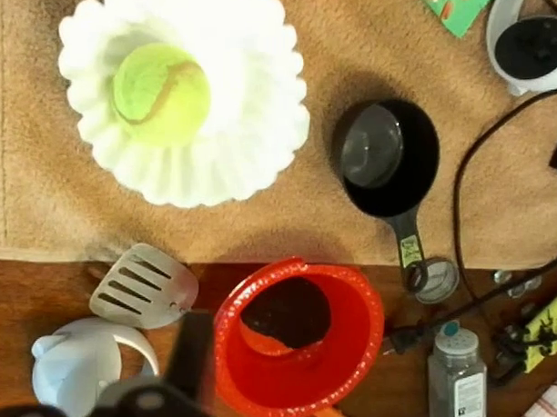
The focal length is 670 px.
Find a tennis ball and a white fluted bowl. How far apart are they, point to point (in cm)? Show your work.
Tennis ball: pixel (160, 79), depth ≈ 41.0 cm
White fluted bowl: pixel (217, 18), depth ≈ 41.4 cm
Gap across the image ≈ 5.2 cm
Depth gap = 41.4 − 41.0 = 0.4 cm
Distance = √(gap across the image² + depth gap²) = √(5.2² + 0.4²) = 5.2 cm
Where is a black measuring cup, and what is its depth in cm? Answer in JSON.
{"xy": [387, 134], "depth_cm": 52.8}
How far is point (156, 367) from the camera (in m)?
0.53
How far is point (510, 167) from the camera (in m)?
0.58
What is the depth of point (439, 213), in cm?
57.8
